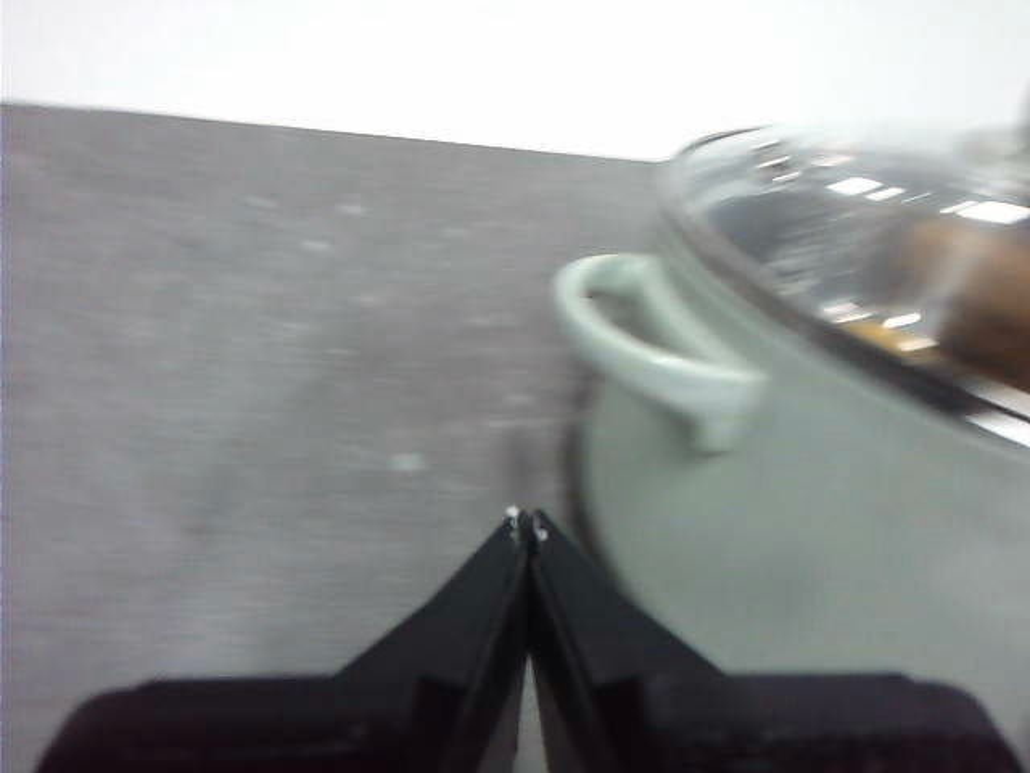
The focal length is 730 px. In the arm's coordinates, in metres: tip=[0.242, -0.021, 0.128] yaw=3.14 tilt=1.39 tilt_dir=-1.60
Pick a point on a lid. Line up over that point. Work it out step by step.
Lid: pixel (881, 240)
Going straight down, the gripper lands: below the image
Error right in the image: about 0.161 m
Error up in the image: about 0.227 m
Image right, in the arm's axes = (cos(yaw), sin(yaw)) = (cos(3.14), sin(3.14)) = (-1.000, 0.002)
Image up, in the arm's axes = (-sin(yaw), cos(yaw)) = (-0.002, -1.000)
Move = error right * image right + error up * image up = 0.161 * (-1.000, 0.002) + 0.227 * (-0.002, -1.000) = (-0.161, -0.227) m
Target = tip + move = (0.242, -0.021) + (-0.161, -0.227) = (0.081, -0.248) m
Distance to move = sqrt((-0.161)^2 + (-0.227)^2) = 0.278 m
Lined up before the move (within 0.02 m)? 0.278 >= 0.02, so no
